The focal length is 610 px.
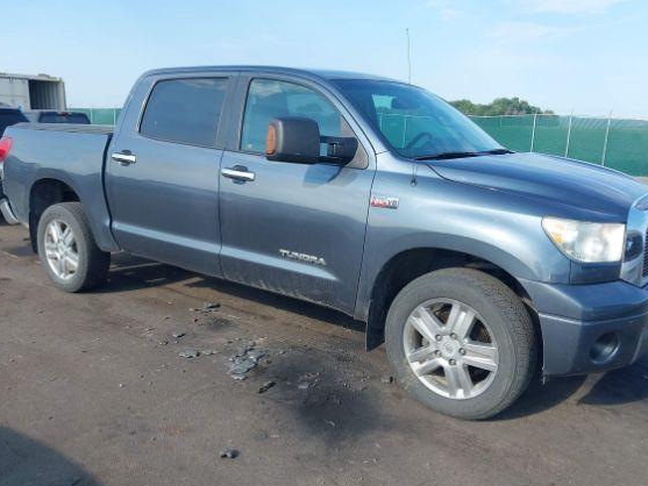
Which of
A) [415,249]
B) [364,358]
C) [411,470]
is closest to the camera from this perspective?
[411,470]

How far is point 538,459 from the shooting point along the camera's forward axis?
10.0ft

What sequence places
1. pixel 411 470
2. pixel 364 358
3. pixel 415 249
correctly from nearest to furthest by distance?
pixel 411 470 < pixel 415 249 < pixel 364 358

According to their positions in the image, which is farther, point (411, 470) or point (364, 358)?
point (364, 358)

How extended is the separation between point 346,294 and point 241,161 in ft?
3.95

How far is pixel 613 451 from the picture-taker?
315 cm

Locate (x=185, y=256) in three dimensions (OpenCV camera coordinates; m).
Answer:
(-1.06, 0.10, 4.72)

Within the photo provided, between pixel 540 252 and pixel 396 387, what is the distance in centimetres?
133

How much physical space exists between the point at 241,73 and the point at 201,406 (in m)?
2.34

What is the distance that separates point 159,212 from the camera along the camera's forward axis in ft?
15.6

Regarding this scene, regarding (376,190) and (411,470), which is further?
(376,190)

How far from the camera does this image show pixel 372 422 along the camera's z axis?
3397 mm

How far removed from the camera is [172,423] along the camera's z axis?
11.0 ft

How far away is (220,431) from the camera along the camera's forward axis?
3.27m

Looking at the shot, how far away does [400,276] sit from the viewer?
3.85 m

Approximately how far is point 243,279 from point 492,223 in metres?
1.97

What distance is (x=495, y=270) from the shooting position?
354 centimetres

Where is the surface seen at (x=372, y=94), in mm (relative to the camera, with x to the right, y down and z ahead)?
(334, -1011, 4161)

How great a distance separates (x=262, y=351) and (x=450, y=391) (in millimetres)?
1449

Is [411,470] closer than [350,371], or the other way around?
[411,470]

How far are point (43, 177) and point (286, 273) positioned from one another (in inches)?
111

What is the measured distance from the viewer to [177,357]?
4.22 metres

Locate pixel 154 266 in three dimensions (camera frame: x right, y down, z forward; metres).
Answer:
(-1.83, 0.26, 6.65)
